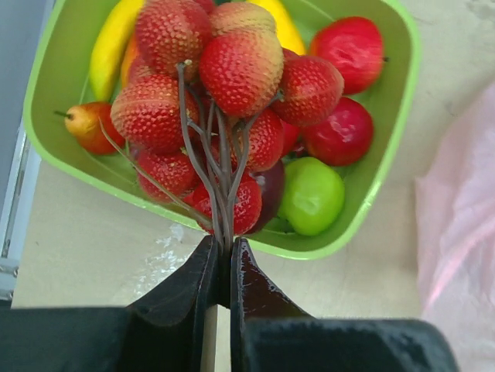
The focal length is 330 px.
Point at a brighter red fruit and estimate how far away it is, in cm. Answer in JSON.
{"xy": [339, 139], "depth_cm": 32.6}
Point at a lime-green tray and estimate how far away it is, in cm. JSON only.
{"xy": [58, 88], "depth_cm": 34.5}
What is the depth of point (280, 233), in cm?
35.7
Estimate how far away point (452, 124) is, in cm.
39.2
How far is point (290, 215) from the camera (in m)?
0.323
